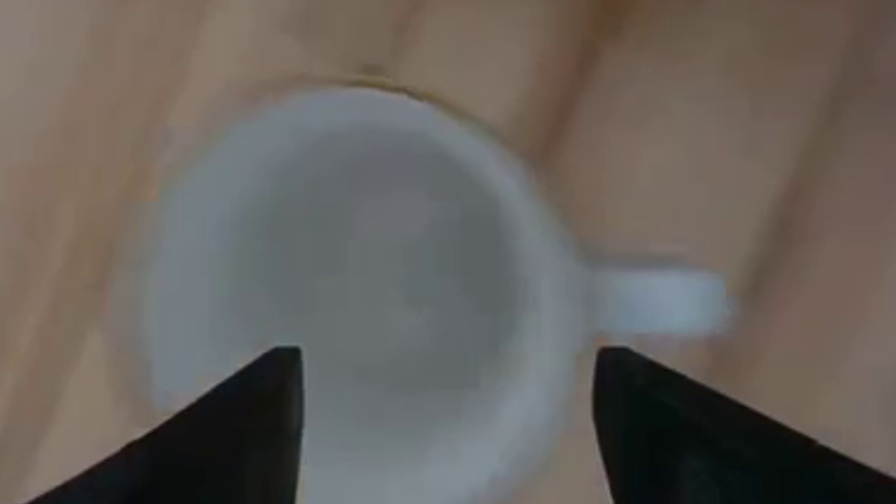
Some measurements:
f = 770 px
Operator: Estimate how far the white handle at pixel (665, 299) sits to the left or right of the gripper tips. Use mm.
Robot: Right: 80mm.
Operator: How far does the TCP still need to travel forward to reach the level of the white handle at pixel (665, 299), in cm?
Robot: 13.7cm.
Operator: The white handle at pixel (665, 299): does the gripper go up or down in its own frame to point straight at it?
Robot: Down.
